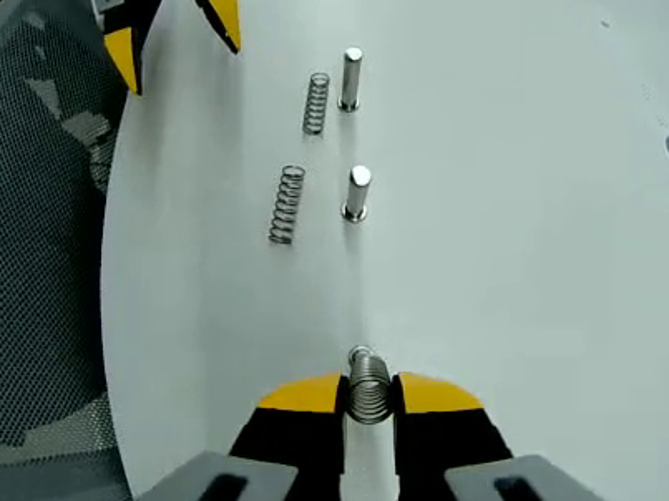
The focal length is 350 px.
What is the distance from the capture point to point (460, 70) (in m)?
0.271

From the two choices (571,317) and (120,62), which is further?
(571,317)

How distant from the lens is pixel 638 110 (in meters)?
0.270

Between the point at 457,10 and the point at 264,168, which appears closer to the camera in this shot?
the point at 264,168

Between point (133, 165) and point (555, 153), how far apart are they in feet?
1.177

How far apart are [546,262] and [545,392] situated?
99 millimetres

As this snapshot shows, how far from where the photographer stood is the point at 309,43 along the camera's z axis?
27.6 centimetres

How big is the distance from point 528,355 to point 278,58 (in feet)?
1.031

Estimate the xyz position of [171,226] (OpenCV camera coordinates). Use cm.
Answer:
(-11.9, -1.5, 23.7)

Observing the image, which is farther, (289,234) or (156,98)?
(156,98)

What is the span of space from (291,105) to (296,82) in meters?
0.025

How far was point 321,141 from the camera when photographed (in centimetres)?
25.2

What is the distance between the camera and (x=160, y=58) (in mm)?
276

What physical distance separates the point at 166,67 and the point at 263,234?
0.198 metres

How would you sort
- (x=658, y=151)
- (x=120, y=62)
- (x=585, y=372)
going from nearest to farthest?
(x=120, y=62) < (x=585, y=372) < (x=658, y=151)

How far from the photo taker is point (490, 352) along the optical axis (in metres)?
0.217

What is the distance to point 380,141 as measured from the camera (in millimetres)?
252

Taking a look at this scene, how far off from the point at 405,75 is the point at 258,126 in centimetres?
13.3

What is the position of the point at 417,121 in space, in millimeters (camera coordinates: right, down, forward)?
(65, -101, 257)

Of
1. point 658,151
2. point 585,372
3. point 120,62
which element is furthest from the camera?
point 658,151

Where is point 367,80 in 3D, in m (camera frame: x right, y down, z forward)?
(0.026, -0.141, 0.266)

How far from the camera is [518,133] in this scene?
25.6 centimetres

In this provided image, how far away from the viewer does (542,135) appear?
0.257 m
